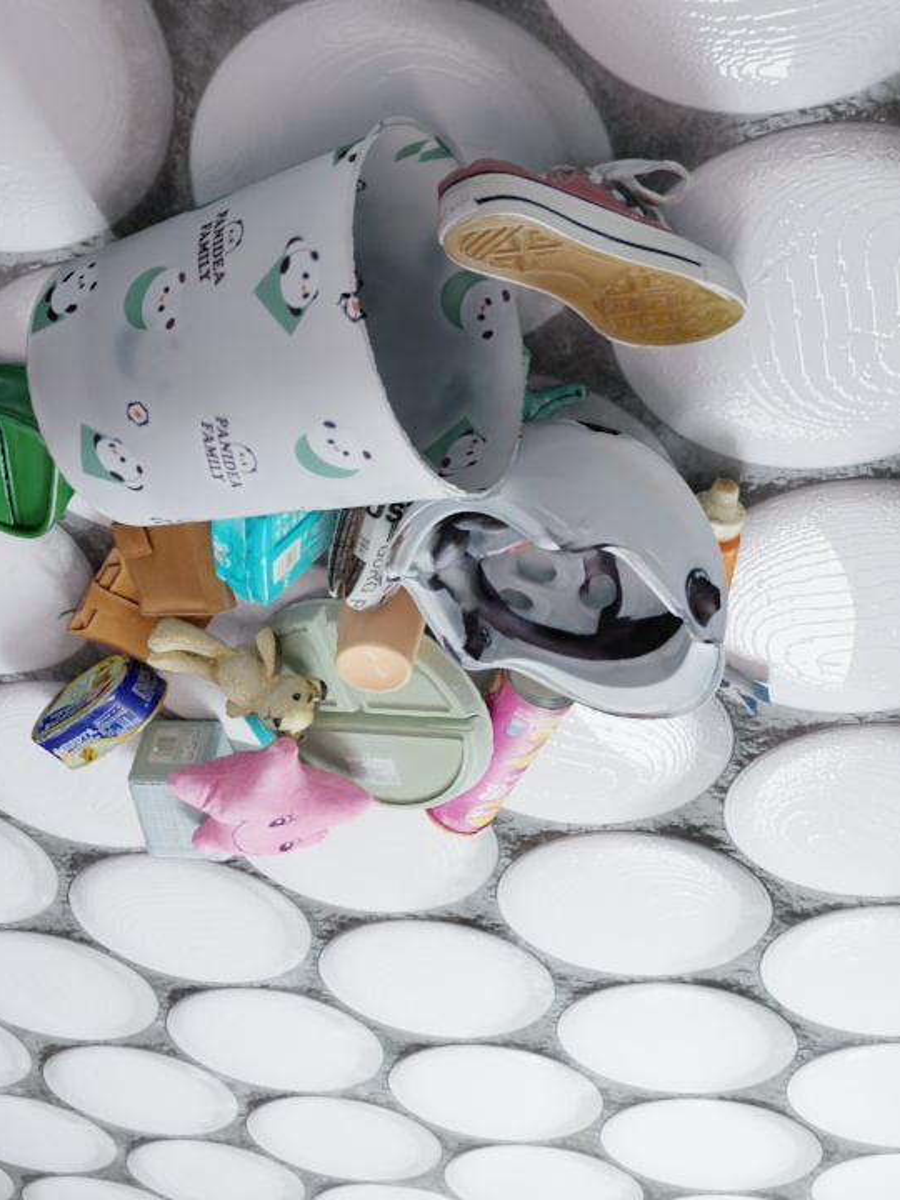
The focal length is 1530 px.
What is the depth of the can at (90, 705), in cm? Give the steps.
Edges: (54, 757), (147, 664)
True size ≈ 12.0 cm
Size in the image = √((147 - 54)² + (757 - 664)²) = 132 px
Depth = focal length × true size / size in the image = 1530 × 12.0 / 132 = 139.1 cm
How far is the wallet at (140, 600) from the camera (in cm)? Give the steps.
Edges: (76, 607), (232, 607)
True size ≈ 13.3 cm
Size in the image = 232 - 76 = 156 px
Depth = focal length × true size / size in the image = 1530 × 13.3 / 156 = 130.4 cm
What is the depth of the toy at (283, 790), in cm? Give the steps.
Edges: (192, 845), (364, 789)
True size ≈ 15.9 cm
Size in the image = √((364 - 192)² + (845 - 789)²) = 181 px
Depth = focal length × true size / size in the image = 1530 × 15.9 / 181 = 134.4 cm
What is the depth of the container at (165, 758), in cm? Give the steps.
Edges: (193, 720), (161, 857)
True size ≈ 13.3 cm
Size in the image = √((193 - 161)² + (857 - 720)²) = 141 px
Depth = focal length × true size / size in the image = 1530 × 13.3 / 141 = 144.3 cm
